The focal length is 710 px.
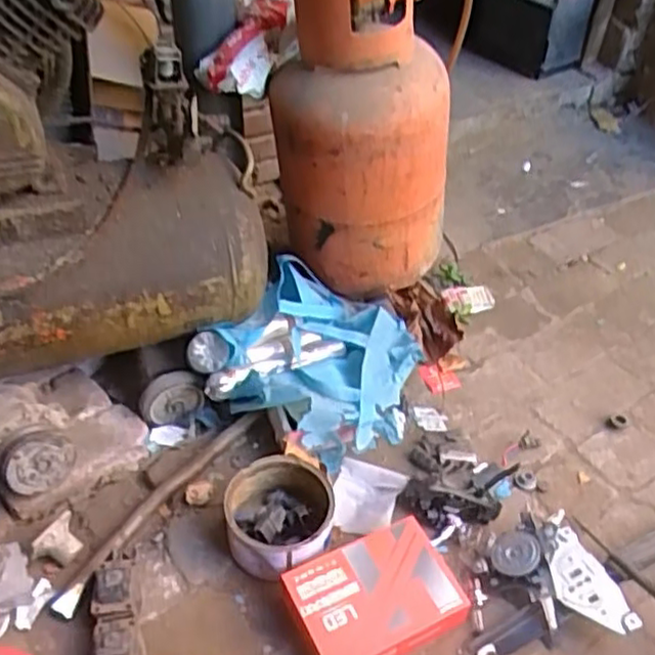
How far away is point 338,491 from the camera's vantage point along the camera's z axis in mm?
1093

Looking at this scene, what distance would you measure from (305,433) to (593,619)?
18.98 inches

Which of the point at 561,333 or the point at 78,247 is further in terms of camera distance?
the point at 561,333

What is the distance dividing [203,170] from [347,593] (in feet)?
2.07

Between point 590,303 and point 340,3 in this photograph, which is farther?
point 590,303

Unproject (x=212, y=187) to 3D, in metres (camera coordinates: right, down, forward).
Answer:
(-0.171, -0.207, 1.071)

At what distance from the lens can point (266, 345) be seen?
120.4cm

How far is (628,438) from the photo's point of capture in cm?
119.2

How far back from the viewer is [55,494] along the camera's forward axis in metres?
1.06

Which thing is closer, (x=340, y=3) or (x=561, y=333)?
(x=340, y=3)

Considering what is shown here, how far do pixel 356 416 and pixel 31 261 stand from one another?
1.730 ft

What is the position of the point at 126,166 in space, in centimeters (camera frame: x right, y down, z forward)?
(-28.4, -22.8, 102.7)

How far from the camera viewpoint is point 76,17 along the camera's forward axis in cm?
80.5

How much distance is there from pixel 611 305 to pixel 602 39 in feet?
3.52

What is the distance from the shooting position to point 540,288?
1514mm

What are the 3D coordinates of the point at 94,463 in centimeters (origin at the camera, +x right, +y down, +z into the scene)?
(-35.6, 20.9, 109.5)

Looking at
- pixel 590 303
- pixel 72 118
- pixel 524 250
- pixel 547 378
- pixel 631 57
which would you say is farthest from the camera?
pixel 631 57

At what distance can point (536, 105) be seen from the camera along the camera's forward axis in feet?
6.78

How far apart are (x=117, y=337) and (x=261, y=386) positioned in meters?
0.22

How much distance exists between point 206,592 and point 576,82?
6.065 feet

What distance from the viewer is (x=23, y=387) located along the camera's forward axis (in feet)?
3.54

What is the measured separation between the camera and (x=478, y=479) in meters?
1.09

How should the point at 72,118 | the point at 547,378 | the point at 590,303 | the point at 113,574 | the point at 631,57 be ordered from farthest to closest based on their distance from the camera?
the point at 631,57 → the point at 590,303 → the point at 547,378 → the point at 72,118 → the point at 113,574
